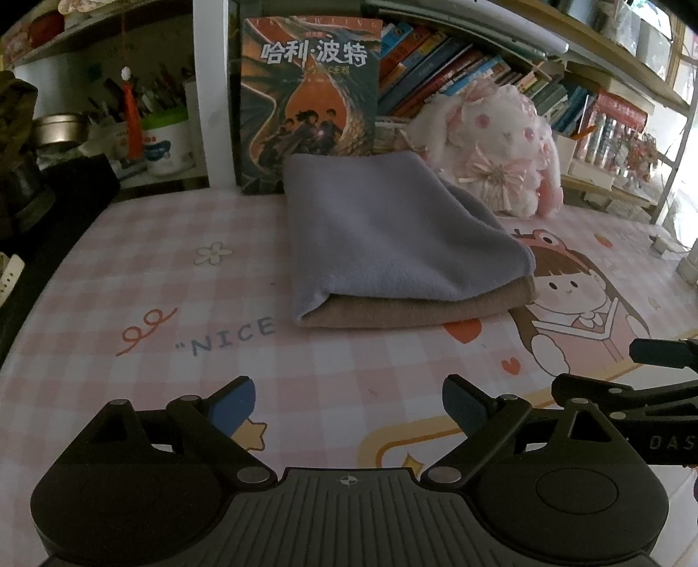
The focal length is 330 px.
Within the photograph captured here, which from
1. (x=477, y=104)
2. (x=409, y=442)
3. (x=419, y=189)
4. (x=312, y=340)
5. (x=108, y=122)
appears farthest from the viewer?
(x=108, y=122)

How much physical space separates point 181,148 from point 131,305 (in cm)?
29.9

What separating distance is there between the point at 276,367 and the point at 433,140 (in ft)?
1.071

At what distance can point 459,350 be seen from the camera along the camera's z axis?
0.230 metres

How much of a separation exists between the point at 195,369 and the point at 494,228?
0.818 ft

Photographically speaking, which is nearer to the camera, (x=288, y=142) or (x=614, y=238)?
(x=288, y=142)

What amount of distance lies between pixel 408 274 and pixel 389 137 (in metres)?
0.287

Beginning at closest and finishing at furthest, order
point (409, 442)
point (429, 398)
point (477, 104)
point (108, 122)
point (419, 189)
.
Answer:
point (409, 442), point (429, 398), point (419, 189), point (477, 104), point (108, 122)

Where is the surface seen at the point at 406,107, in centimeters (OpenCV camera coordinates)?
(8.6, -29.6, 43.3)

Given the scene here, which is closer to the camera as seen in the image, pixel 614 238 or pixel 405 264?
pixel 405 264

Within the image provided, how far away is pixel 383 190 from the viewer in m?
0.285

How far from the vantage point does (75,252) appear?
11.40 inches

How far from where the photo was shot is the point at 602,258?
35.4cm

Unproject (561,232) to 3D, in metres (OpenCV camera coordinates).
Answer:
(0.301, -0.098, 0.389)

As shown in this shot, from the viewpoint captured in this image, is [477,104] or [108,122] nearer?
[477,104]

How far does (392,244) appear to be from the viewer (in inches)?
9.00

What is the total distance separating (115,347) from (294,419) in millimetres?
156

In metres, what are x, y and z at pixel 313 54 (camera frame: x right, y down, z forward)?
(-0.042, -0.280, 0.291)

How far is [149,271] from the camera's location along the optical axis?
27.1 cm

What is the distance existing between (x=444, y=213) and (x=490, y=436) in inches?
8.62

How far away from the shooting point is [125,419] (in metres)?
0.066

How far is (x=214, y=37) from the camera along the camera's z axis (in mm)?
261

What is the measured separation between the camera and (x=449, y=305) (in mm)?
236
